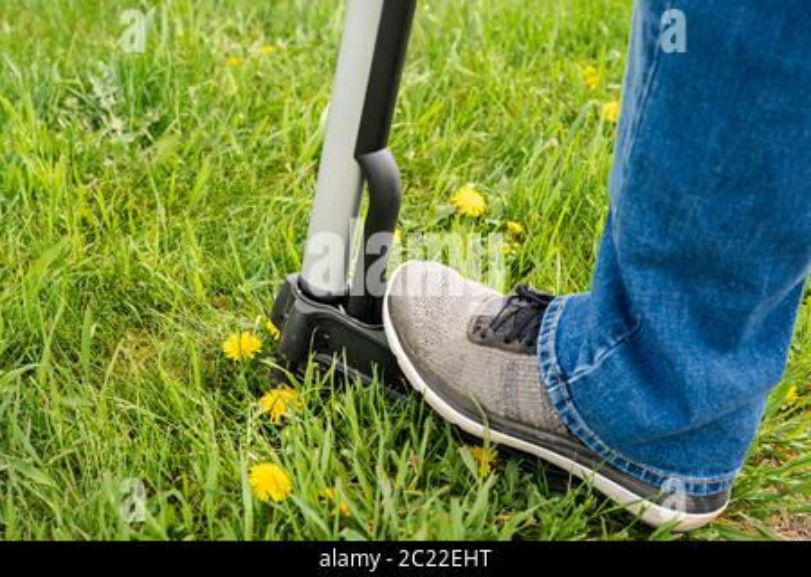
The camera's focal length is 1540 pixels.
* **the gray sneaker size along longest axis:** 28.2 centimeters
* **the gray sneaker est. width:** 11.4 centimeters
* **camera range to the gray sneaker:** 110.9 centimeters
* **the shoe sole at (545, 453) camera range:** 110.4 centimeters
